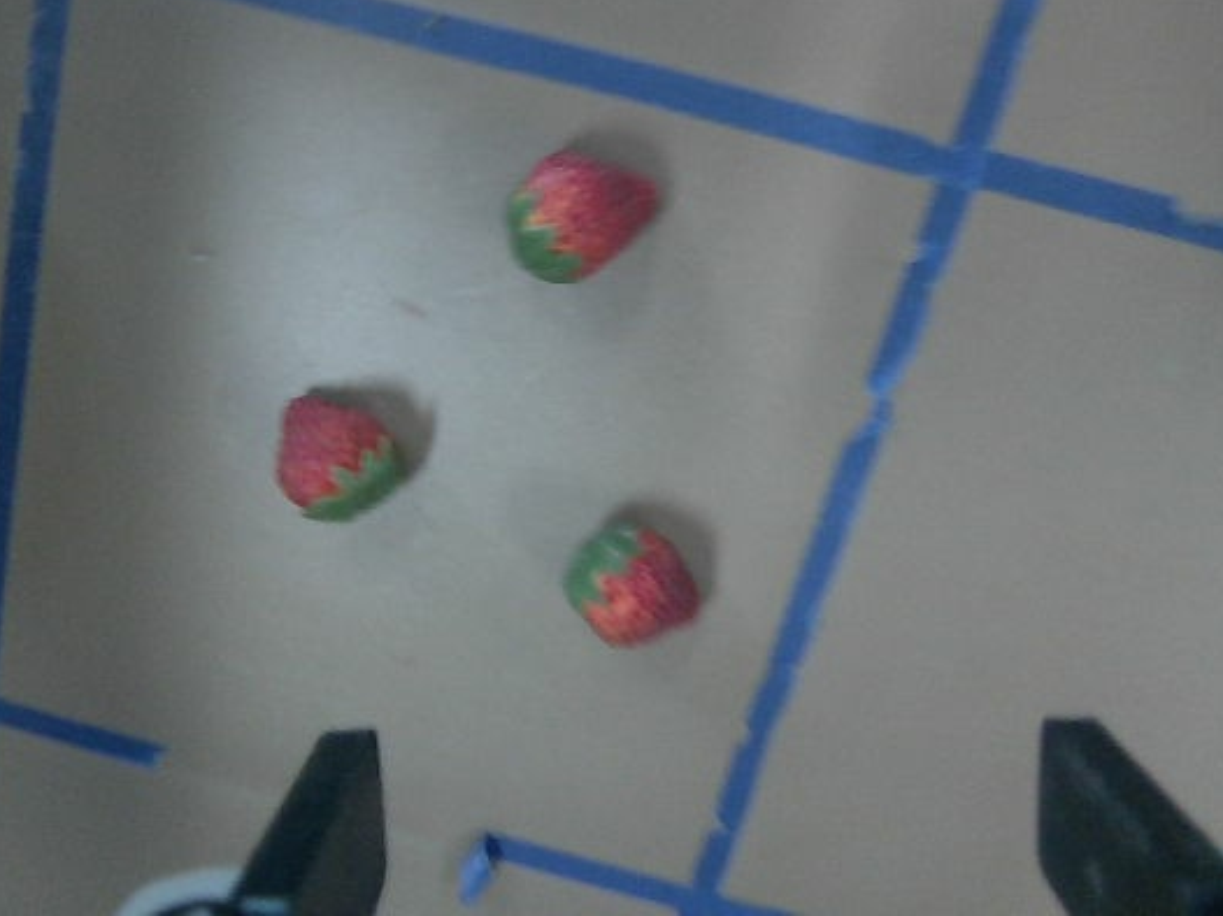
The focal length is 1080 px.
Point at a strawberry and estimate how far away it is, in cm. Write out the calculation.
Position in the image: (580, 208)
Edges: (521, 263), (617, 168)
Size in the image = sqrt((617 - 521)^2 + (263 - 168)^2) = 135 px
Physical size ≈ 3.2 cm
Distance = focal length * physical size / size in the image = 1080 * 3.2 / 135 = 25.6 cm
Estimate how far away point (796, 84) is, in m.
0.27
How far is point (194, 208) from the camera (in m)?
0.29
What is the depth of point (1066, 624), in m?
0.30
